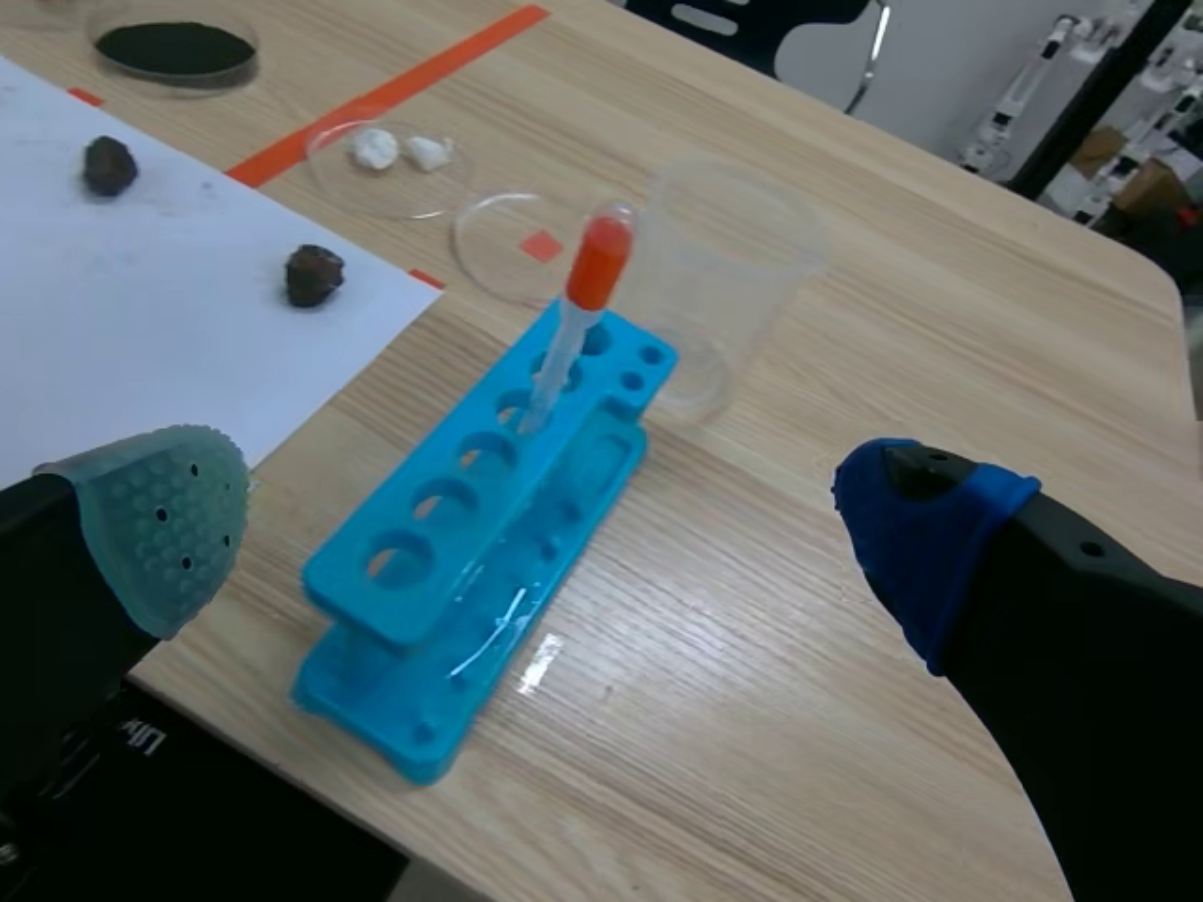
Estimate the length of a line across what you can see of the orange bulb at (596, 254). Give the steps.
Real span: about 1.1 cm
Endpoints: (578, 248), (623, 264)
Span in the image = sqrt((623 - 578)^2 + (264 - 248)^2) = 48 px
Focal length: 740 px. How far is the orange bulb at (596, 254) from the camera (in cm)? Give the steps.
Distance from the camera = focal length * real span / span in the image = 740 * 1.1 / 48 = 17.0 cm
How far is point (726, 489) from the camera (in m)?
0.34
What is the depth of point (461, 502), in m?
0.22
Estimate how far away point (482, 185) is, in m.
0.42
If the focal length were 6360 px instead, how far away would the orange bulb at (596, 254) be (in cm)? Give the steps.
Distance from the camera = focal length * real span / span in the image = 6360 * 1.1 / 48 = 145.8 cm
